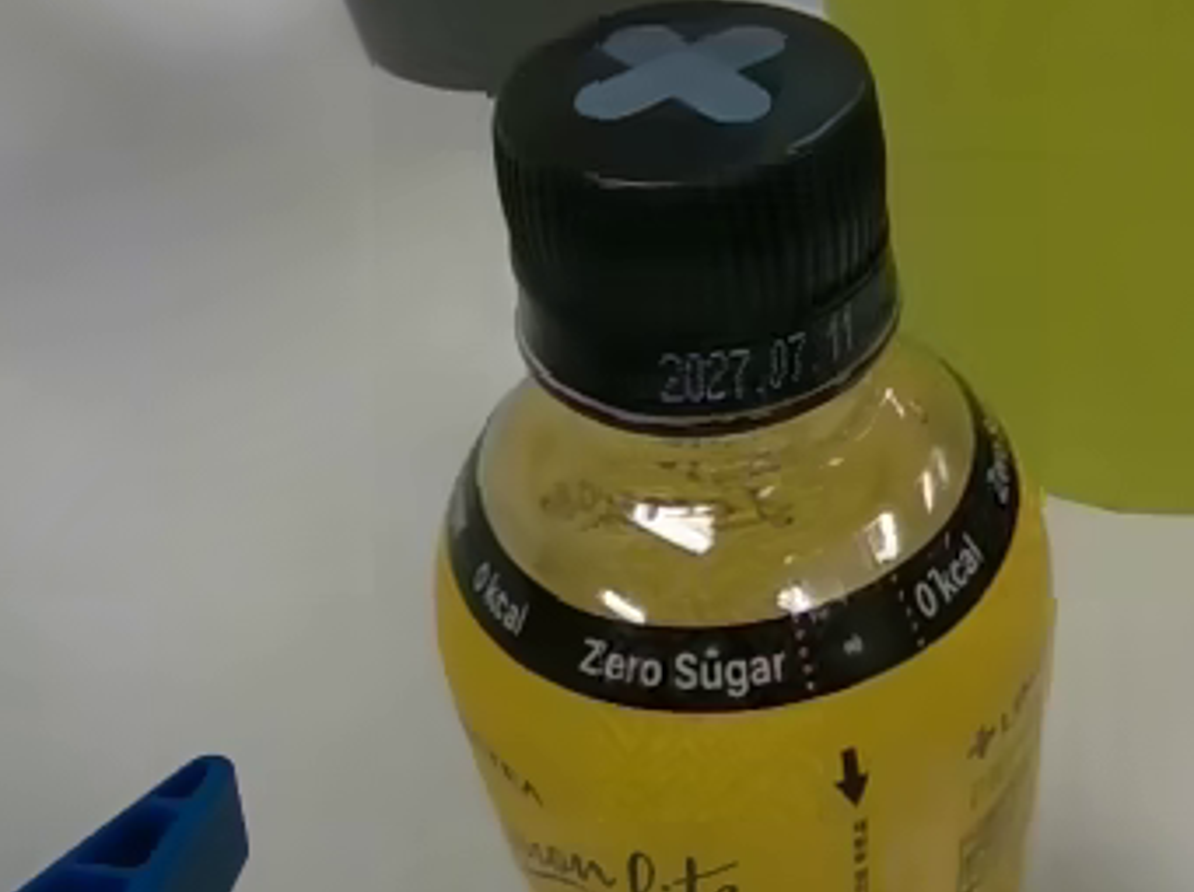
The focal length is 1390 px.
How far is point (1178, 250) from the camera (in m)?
0.28
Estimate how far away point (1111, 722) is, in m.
0.30
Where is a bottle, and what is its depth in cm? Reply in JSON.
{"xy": [751, 648], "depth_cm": 11.3}
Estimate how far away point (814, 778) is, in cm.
11.6
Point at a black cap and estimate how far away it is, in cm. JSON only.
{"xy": [677, 208], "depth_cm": 9.7}
